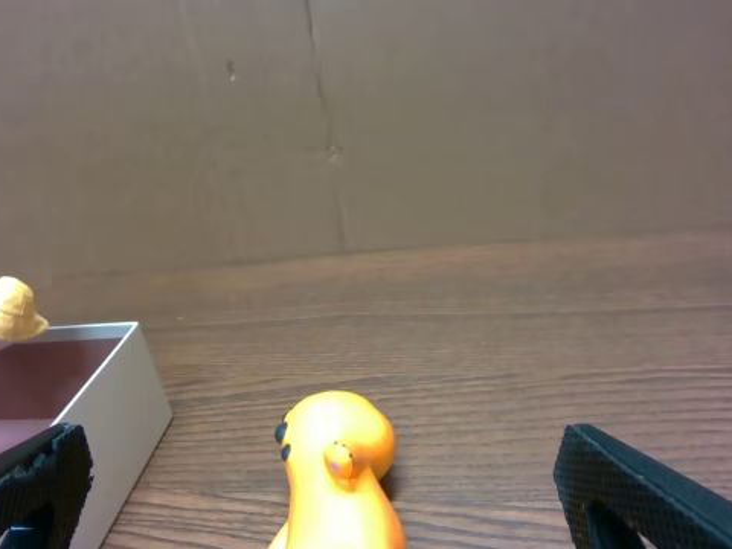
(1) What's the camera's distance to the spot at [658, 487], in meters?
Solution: Close to 0.072 m.
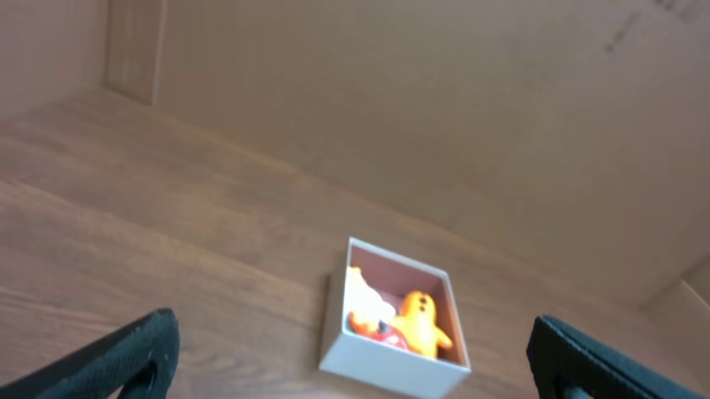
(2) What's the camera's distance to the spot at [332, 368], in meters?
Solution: Close to 0.495 m.
